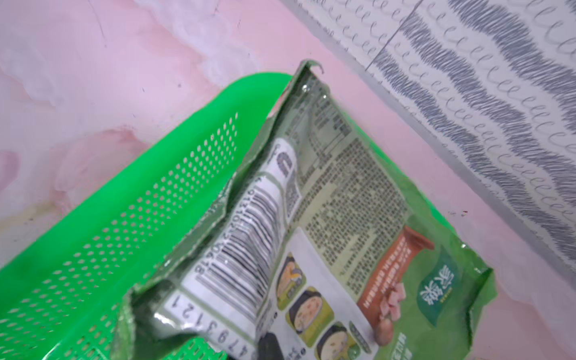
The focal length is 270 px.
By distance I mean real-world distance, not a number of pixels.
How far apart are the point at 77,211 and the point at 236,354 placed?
15.3 cm

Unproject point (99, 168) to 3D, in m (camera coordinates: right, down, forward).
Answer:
(-0.197, -0.011, 0.259)

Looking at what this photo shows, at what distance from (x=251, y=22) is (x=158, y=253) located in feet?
1.019

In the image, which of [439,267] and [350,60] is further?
[350,60]

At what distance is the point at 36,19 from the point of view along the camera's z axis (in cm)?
28.5

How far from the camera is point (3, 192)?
223mm

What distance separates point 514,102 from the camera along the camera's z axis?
35.4 cm

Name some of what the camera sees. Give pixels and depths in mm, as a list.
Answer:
- condiment packet (336, 226): 115 mm
- green basket (69, 276): 173 mm

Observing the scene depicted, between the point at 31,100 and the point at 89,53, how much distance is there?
0.262 ft

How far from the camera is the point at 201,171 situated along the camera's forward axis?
0.795 ft

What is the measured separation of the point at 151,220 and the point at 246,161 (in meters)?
0.170

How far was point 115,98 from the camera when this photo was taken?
0.941ft

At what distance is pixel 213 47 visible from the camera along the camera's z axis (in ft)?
1.145

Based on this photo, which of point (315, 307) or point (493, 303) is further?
point (493, 303)

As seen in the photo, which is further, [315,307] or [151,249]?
[151,249]

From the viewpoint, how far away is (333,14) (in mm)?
419

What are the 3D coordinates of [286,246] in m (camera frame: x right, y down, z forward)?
(-0.001, 0.023, 0.102)

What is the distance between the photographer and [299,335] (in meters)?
0.098
